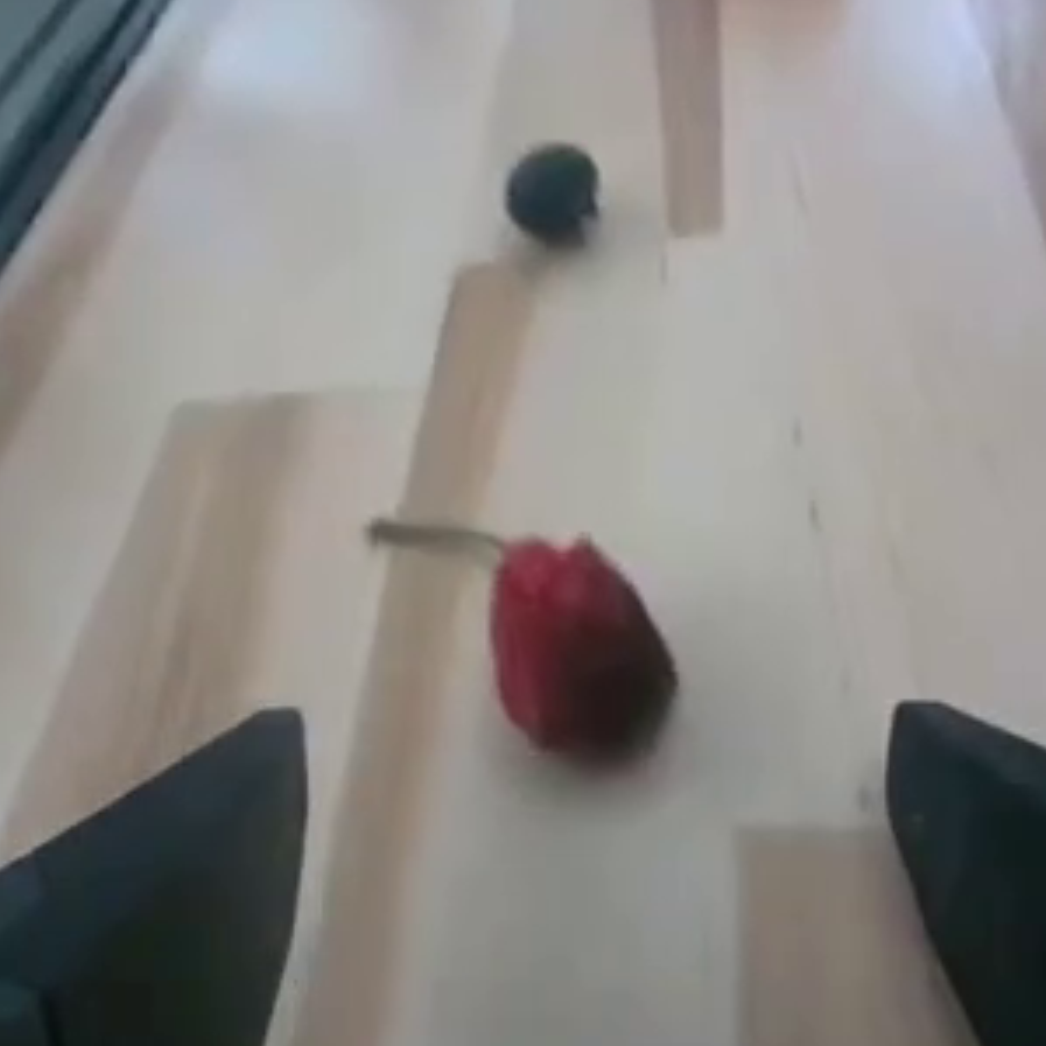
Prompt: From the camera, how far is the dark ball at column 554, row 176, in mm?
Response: 176

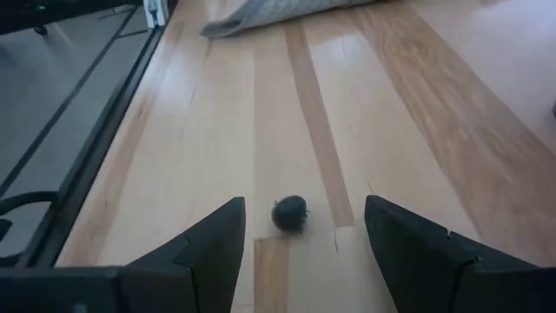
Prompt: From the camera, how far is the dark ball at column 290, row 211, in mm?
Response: 115

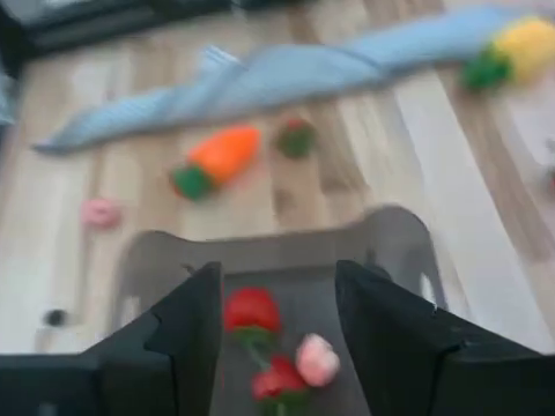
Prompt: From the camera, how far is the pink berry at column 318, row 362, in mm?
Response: 244

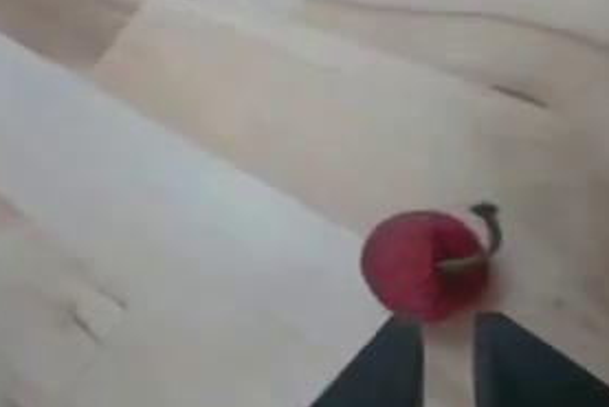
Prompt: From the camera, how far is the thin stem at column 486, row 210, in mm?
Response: 147

